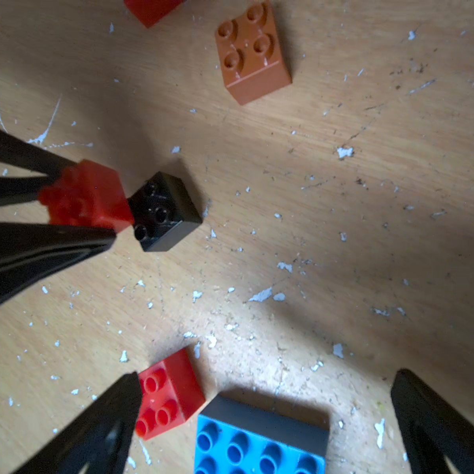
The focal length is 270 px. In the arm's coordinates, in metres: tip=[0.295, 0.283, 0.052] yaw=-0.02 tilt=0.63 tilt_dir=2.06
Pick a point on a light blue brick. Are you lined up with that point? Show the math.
Light blue brick: pixel (251, 440)
Going straight down, the gripper lands at: (290, 346)
Error right in the picture ≈ -0.014 m
Error up in the picture ≈ -0.036 m
Picture right, in the arm's axes = (cos(yaw), sin(yaw)) = (cos(-0.02), sin(-0.02)) = (1.000, -0.020)
Picture up, in the arm's axes = (-sin(yaw), cos(yaw)) = (0.020, 1.000)
Move = error right × picture right + error up × picture up = -0.014 × (1.000, -0.020) + (-0.036) × (0.020, 1.000) = (-0.015, -0.036) m
Target = tip + move = (0.295, 0.283) + (-0.015, -0.036) = (0.280, 0.247) m
Distance to move = √((-0.015)² + (-0.036)²) = 0.039 m
Lined up (within 0.02 m)? 0.039 ≥ 0.02, so no
